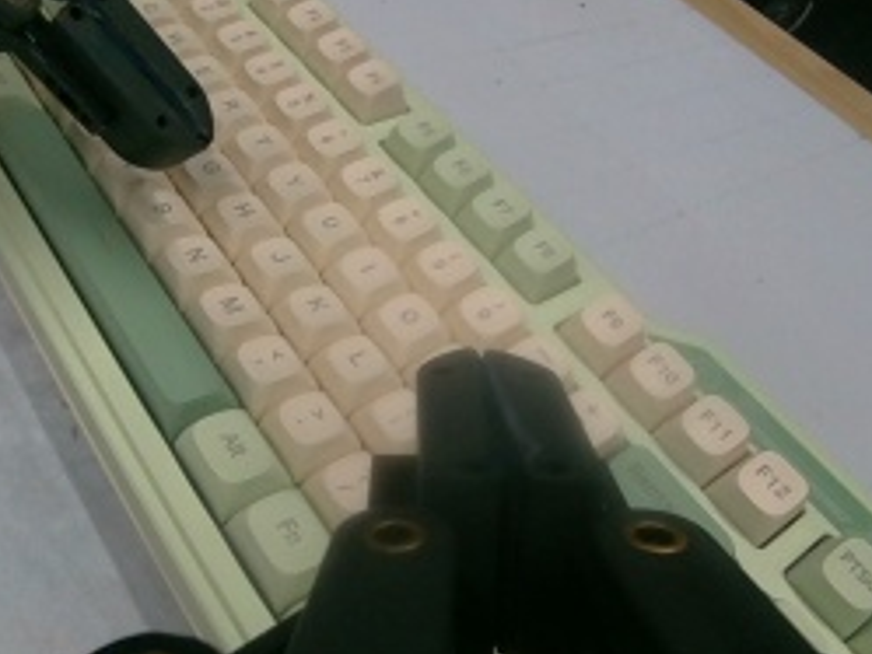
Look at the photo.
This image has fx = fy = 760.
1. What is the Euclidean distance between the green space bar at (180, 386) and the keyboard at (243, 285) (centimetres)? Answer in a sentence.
Measured point to point, the green space bar at (180, 386) and the keyboard at (243, 285) are 4.0 centimetres apart.
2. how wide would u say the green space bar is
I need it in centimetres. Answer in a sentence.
The span of the green space bar from edge to edge is 1.7 centimetres.
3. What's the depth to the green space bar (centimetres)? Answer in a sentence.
From where the picture was taken, the green space bar is about 17.2 centimetres away.
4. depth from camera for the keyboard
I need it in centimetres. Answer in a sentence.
In camera coordinates, the keyboard has a depth of 20.1 centimetres.
